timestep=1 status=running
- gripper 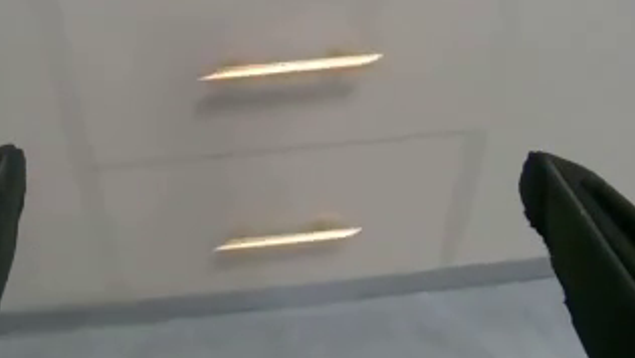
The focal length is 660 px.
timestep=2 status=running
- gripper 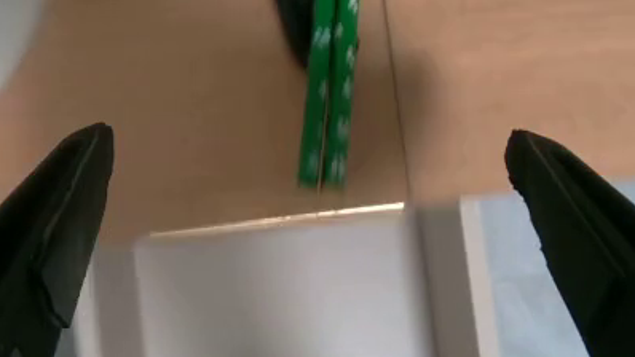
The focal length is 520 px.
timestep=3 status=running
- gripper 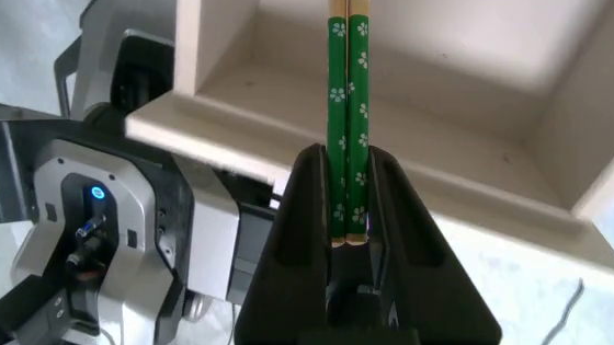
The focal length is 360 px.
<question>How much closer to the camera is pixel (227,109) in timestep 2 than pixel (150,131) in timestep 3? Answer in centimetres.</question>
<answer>10.6 cm.</answer>
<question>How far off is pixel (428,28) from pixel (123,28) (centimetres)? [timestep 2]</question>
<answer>10.5 cm.</answer>
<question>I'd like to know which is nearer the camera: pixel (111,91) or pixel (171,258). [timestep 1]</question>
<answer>Pixel (111,91).</answer>
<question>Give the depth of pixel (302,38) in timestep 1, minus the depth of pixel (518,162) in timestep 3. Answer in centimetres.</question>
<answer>25.2 cm.</answer>
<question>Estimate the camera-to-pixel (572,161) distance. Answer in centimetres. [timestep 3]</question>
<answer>29.7 cm.</answer>
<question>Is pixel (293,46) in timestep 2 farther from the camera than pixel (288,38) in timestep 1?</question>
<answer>No.</answer>
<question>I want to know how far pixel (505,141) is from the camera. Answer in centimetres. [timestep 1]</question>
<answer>74.3 cm.</answer>
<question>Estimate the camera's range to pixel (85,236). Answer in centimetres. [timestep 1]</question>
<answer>71.0 cm.</answer>
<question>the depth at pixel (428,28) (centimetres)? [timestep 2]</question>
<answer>18.1 cm.</answer>
